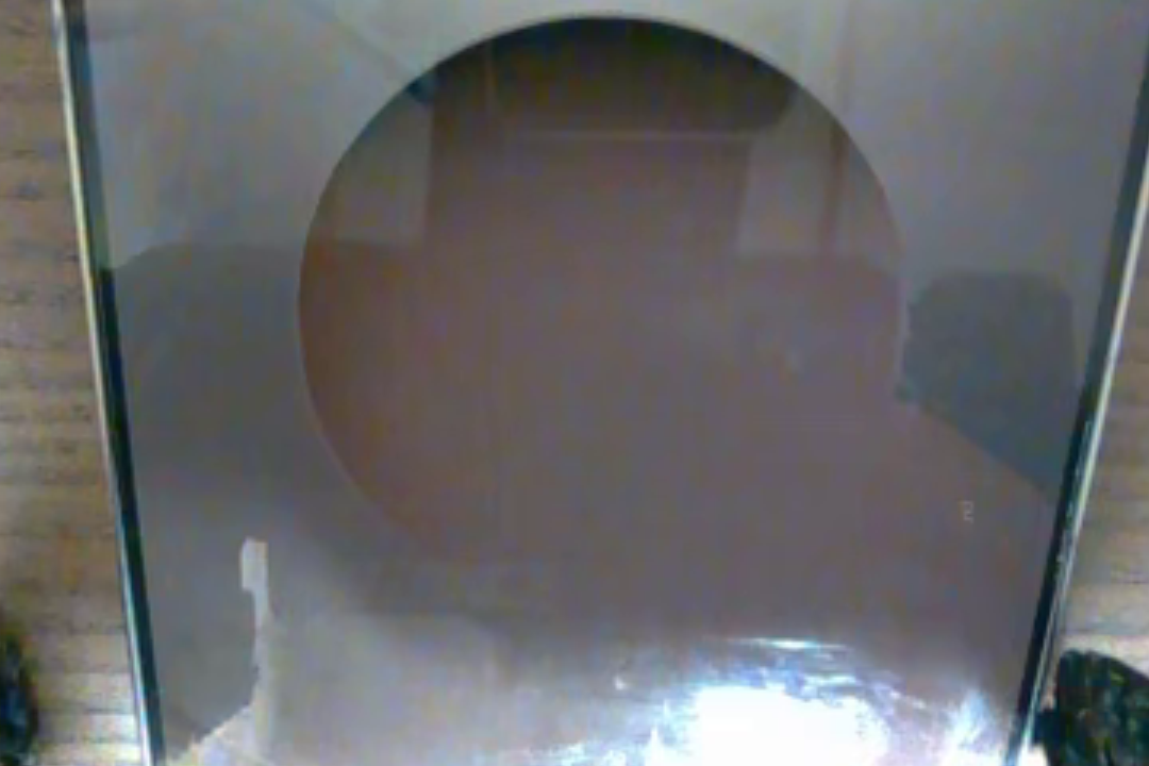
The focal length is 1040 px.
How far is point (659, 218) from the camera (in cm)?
8.1
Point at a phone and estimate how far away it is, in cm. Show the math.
Pixel: (617, 81)
Edges: (97, 341), (1115, 341)
Span in the image = 1115 - 97 = 1018 px
Physical span ≈ 8.4 cm
Distance from the camera = focal length · physical span / span in the image = 1040 · 8.4 / 1018 = 8.6 cm
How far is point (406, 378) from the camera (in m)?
0.09
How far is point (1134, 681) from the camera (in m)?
0.08
